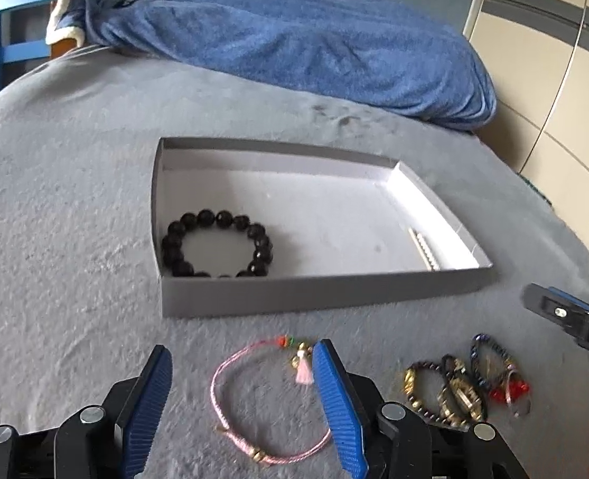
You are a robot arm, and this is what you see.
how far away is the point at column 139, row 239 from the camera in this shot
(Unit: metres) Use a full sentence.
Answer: From the viewpoint of this photo, the point at column 139, row 239 is 0.222 meters away.
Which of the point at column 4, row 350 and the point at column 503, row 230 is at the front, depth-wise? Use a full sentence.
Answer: Between the point at column 4, row 350 and the point at column 503, row 230, the one that comes first in depth is the point at column 4, row 350.
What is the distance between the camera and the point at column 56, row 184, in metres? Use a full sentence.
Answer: The camera sees the point at column 56, row 184 at a depth of 0.241 meters.
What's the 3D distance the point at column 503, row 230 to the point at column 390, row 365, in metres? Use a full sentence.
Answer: The direct distance between the point at column 503, row 230 and the point at column 390, row 365 works out to 0.389 meters.
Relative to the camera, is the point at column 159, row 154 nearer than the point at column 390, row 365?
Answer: Nope.
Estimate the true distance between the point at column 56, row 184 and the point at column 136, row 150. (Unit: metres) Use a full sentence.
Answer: A straight line from the point at column 56, row 184 to the point at column 136, row 150 would be 0.104 meters long.
